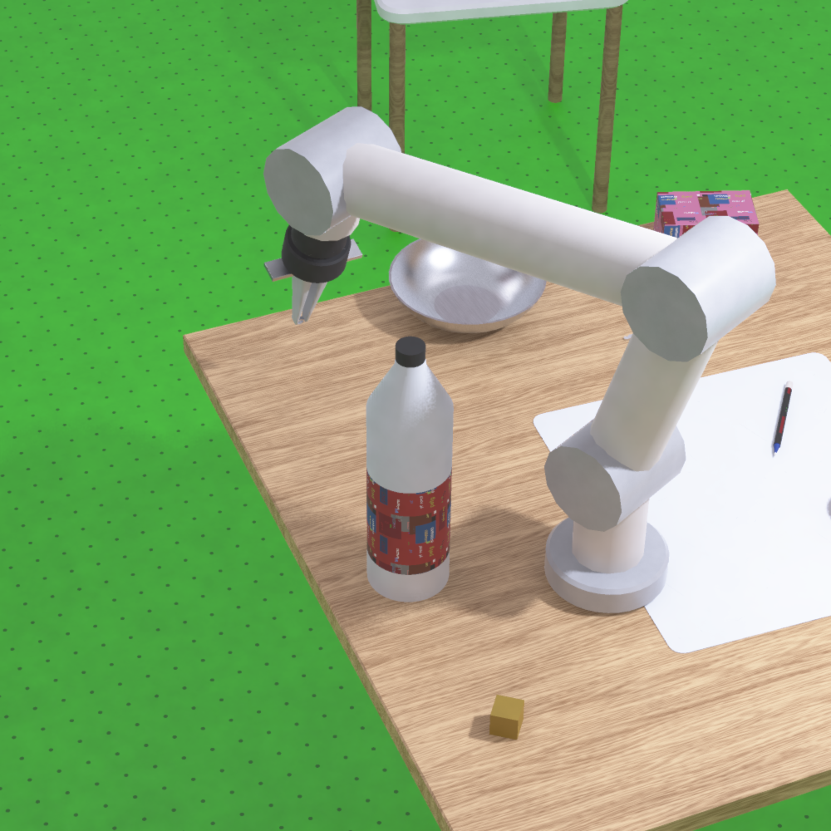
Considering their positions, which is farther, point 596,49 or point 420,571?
point 596,49

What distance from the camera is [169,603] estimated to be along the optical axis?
133.38 inches

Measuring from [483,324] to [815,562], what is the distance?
1.644 ft

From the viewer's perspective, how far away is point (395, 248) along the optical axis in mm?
4082

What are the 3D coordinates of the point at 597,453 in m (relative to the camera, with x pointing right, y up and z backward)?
(0.182, -0.038, -2.264)

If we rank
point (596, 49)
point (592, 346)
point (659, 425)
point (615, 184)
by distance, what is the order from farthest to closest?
point (596, 49), point (615, 184), point (592, 346), point (659, 425)

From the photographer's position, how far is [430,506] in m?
2.311

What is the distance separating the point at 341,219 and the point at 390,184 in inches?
3.32

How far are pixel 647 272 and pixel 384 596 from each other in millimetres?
519

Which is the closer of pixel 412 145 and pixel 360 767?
pixel 360 767

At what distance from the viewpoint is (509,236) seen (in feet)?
7.213

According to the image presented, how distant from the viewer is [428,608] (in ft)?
7.825

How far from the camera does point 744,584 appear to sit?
2416mm

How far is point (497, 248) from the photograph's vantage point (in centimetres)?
221.4

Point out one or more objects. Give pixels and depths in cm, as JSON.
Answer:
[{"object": "bowl", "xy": [460, 289], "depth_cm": 280.4}, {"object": "pen", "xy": [783, 416], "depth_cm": 261.5}]

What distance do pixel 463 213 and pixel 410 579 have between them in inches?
15.74

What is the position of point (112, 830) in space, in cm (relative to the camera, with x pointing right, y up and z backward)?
(-40.9, -56.1, -305.8)

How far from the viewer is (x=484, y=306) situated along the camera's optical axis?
2779mm
